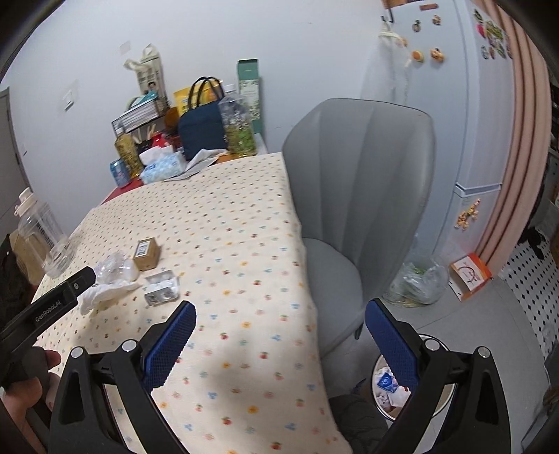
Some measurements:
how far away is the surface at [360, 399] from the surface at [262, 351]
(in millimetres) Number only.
279

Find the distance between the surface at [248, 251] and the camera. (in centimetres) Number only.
28.5

